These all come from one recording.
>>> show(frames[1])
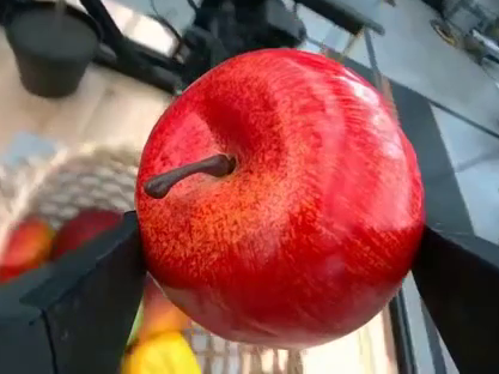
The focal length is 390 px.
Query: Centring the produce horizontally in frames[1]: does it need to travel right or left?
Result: right
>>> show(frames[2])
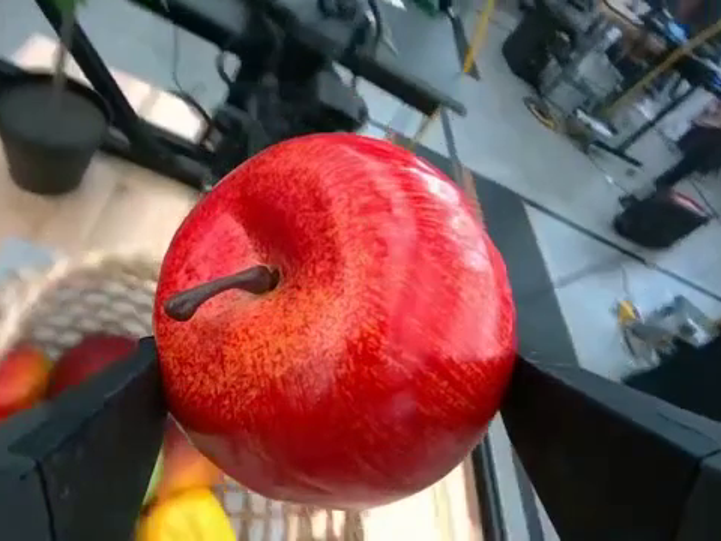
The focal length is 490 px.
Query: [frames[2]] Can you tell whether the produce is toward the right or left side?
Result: left
